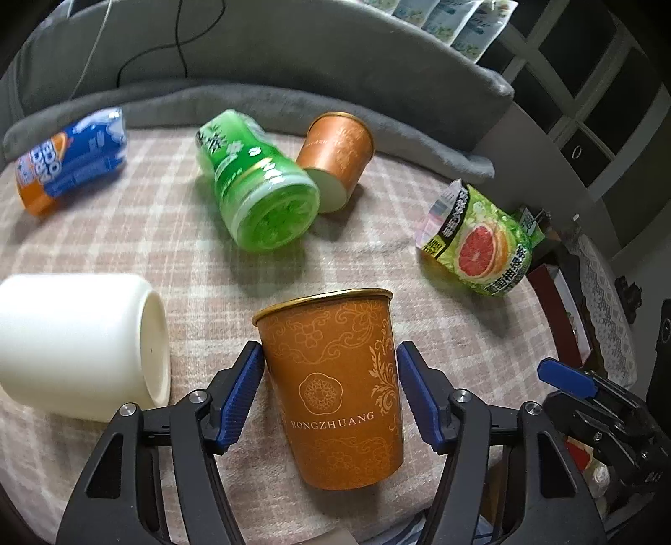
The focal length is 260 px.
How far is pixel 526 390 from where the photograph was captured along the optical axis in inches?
7.82

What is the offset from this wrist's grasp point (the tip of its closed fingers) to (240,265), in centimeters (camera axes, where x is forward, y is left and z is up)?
(4.3, 6.3, 4.4)

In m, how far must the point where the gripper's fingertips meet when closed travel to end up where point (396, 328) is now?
0.074

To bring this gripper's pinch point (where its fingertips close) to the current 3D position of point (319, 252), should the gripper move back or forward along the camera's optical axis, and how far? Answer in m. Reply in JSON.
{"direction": "forward", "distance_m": 0.072}

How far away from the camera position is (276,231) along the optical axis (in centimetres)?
16.9

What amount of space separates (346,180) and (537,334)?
29.8cm

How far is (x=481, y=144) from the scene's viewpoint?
372 millimetres

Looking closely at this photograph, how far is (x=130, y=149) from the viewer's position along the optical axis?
191 millimetres

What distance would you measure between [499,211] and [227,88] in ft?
1.042

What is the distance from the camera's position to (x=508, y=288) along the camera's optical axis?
192 mm

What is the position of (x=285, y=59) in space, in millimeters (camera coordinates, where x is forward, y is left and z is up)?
(225, 55, 266)

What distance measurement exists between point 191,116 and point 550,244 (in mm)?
880

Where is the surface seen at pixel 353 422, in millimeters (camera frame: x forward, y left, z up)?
(89, -9, -56)

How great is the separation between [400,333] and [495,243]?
11.0cm

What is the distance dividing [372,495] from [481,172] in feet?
1.459

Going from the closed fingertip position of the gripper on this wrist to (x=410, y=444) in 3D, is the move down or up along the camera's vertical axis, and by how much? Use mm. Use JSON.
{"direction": "down", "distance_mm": 76}

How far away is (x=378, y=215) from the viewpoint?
251mm

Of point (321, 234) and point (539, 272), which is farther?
point (539, 272)

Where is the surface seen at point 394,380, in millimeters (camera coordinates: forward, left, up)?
(103, -27, -44)

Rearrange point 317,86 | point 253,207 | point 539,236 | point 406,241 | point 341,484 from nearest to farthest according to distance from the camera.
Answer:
1. point 341,484
2. point 253,207
3. point 406,241
4. point 317,86
5. point 539,236

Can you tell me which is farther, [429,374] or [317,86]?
[317,86]

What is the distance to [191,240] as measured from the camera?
169mm

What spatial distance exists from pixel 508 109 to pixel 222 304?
51.5 cm

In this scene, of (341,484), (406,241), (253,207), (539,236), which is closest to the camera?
(341,484)

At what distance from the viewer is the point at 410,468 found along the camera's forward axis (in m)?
0.132

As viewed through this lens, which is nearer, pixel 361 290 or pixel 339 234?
pixel 361 290

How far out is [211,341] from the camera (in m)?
0.139
